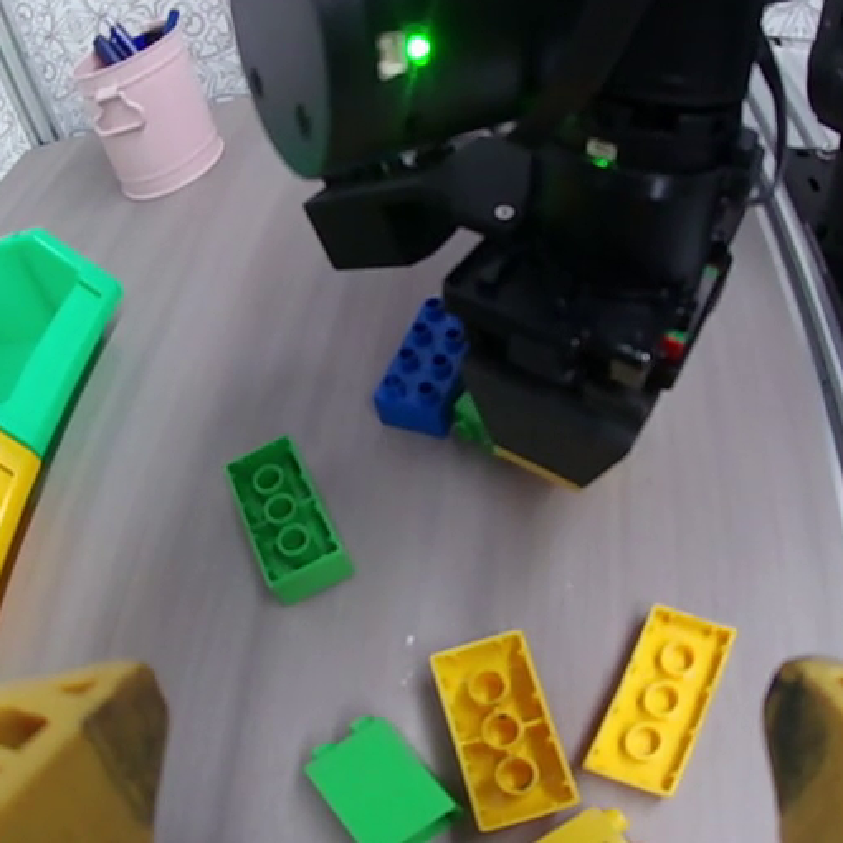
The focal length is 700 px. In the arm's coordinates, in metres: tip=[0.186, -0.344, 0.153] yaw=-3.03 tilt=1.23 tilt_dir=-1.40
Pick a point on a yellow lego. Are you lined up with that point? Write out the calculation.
Yellow lego: pixel (503, 729)
Spot straight below the gripper: (523, 807)
Gap right in the image ≈ -0.006 m
Gap up in the image ≈ 0.028 m
Image right, in the arm's axes = (cos(yaw), sin(yaw)) = (cos(-3.03), sin(-3.03)) = (-0.994, -0.111)
Image up, in the arm's axes = (-sin(yaw), cos(yaw)) = (0.111, -0.994)
Move = gap right · image right + gap up · image up = -0.006 · (-0.994, -0.111) + 0.028 · (0.111, -0.994) = (0.009, -0.027) m
Target = tip + move = (0.186, -0.344) + (0.009, -0.027) = (0.195, -0.371) m
Distance to move = √(0.009² + (-0.027)²) = 0.028 m
Lined up (within 0.02 m)? 0.028 ≥ 0.02, so no
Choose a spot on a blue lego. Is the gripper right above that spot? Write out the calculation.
Blue lego: pixel (420, 387)
Spot straight below the gripper: (523, 807)
Gap right in the image ≈ -0.033 m
Gap up in the image ≈ 0.171 m
Image right, in the arm's axes = (cos(yaw), sin(yaw)) = (cos(-3.03), sin(-3.03)) = (-0.994, -0.111)
Image up, in the arm's axes = (-sin(yaw), cos(yaw)) = (0.111, -0.994)
Move = gap right · image right + gap up · image up = -0.033 · (-0.994, -0.111) + 0.171 · (0.111, -0.994) = (0.052, -0.166) m
Target = tip + move = (0.186, -0.344) + (0.052, -0.166) = (0.238, -0.510) m
Distance to move = √(0.052² + (-0.166)²) = 0.174 m
Lined up (within 0.02 m)? 0.174 ≥ 0.02, so no
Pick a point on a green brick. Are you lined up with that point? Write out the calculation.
Green brick: pixel (301, 554)
Spot straight below the gripper: (523, 807)
Gap right in the image ≈ -0.079 m
Gap up in the image ≈ 0.096 m
Image right, in the arm's axes = (cos(yaw), sin(yaw)) = (cos(-3.03), sin(-3.03)) = (-0.994, -0.111)
Image up, in the arm's axes = (-sin(yaw), cos(yaw)) = (0.111, -0.994)
Move = gap right · image right + gap up · image up = -0.079 · (-0.994, -0.111) + 0.096 · (0.111, -0.994) = (0.089, -0.087) m
Target = tip + move = (0.186, -0.344) + (0.089, -0.087) = (0.275, -0.431) m
Distance to move = √(0.089² + (-0.087)²) = 0.124 m
Lined up (within 0.02 m)? 0.124 ≥ 0.02, so no
